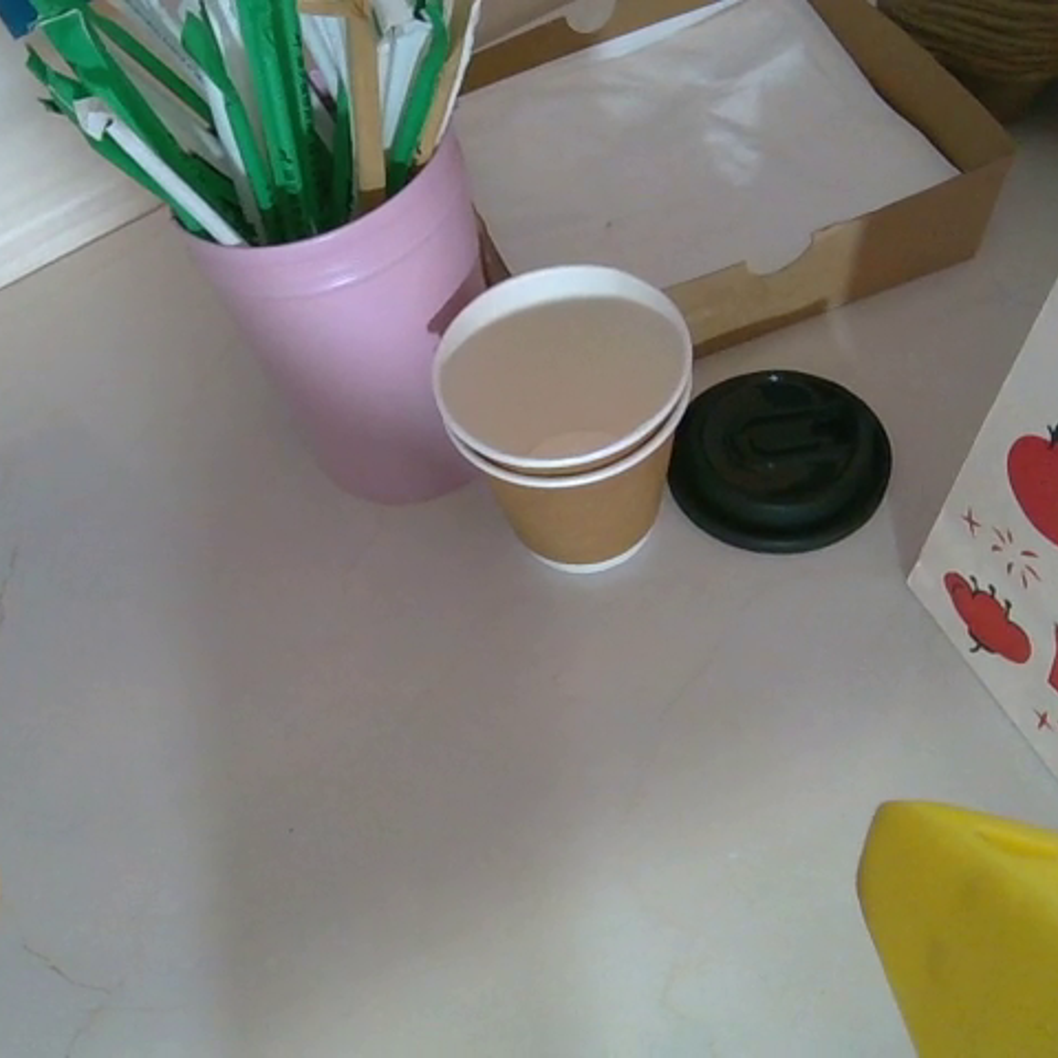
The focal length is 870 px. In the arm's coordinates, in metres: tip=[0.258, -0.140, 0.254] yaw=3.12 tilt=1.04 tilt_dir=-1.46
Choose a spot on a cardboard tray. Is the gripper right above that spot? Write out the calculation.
Cardboard tray: pixel (929, 230)
Spot straight below the gripper: (588, 1012)
Gap right in the image ≈ 0.186 m
Gap up in the image ≈ 0.290 m
Image right, in the arm's axes = (cos(yaw), sin(yaw)) = (cos(3.12), sin(3.12)) = (-1.000, 0.022)
Image up, in the arm's axes = (-sin(yaw), cos(yaw)) = (-0.022, -1.000)
Move = gap right × image right + gap up × image up = 0.186 × (-1.000, 0.022) + 0.290 × (-0.022, -1.000) = (-0.192, -0.286) m
New position = tip + move = (0.258, -0.140) + (-0.192, -0.286) = (0.066, -0.426) m
Distance to move = √((-0.192)² + (-0.286)²) = 0.344 m
Lined up (within 0.02 m)? 0.344 ≥ 0.02, so no
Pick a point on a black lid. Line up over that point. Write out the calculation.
Black lid: pixel (783, 461)
Spot straight below the gripper: (588, 1012)
Gap right in the image ≈ 0.104 m
Gap up in the image ≈ 0.191 m
Image right, in the arm's axes = (cos(yaw), sin(yaw)) = (cos(3.12), sin(3.12)) = (-1.000, 0.022)
Image up, in the arm's axes = (-sin(yaw), cos(yaw)) = (-0.022, -1.000)
Move = gap right × image right + gap up × image up = 0.104 × (-1.000, 0.022) + 0.191 × (-0.022, -1.000) = (-0.108, -0.189) m
New position = tip + move = (0.258, -0.140) + (-0.108, -0.189) = (0.150, -0.329) m
Distance to move = √((-0.108)² + (-0.189)²) = 0.218 m
Already lined up (within 0.02 m)? 0.218 ≥ 0.02, so no
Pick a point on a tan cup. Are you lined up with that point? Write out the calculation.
Tan cup: pixel (580, 523)
Spot straight below the gripper: (588, 1012)
Gap right in the image ≈ 0.020 m
Gap up in the image ≈ 0.156 m
Image right, in the arm's axes = (cos(yaw), sin(yaw)) = (cos(3.12), sin(3.12)) = (-1.000, 0.022)
Image up, in the arm's axes = (-sin(yaw), cos(yaw)) = (-0.022, -1.000)
Move = gap right × image right + gap up × image up = 0.020 × (-1.000, 0.022) + 0.156 × (-0.022, -1.000) = (-0.023, -0.156) m
New position = tip + move = (0.258, -0.140) + (-0.023, -0.156) = (0.235, -0.296) m
Distance to move = √((-0.023)² + (-0.156)²) = 0.158 m
Lined up (within 0.02 m)? 0.158 ≥ 0.02, so no
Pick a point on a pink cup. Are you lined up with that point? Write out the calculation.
Pink cup: pixel (342, 309)
Spot straight below the gripper: (588, 1012)
Gap right in the image ≈ -0.052 m
Gap up in the image ≈ 0.212 m
Image right, in the arm's axes = (cos(yaw), sin(yaw)) = (cos(3.12), sin(3.12)) = (-1.000, 0.022)
Image up, in the arm's axes = (-sin(yaw), cos(yaw)) = (-0.022, -1.000)
Move = gap right × image right + gap up × image up = -0.052 × (-1.000, 0.022) + 0.212 × (-0.022, -1.000) = (0.047, -0.213) m
New position = tip + move = (0.258, -0.140) + (0.047, -0.213) = (0.305, -0.353) m
Distance to move = √(0.047² + (-0.213)²) = 0.218 m
Lined up (within 0.02 m)? 0.218 ≥ 0.02, so no
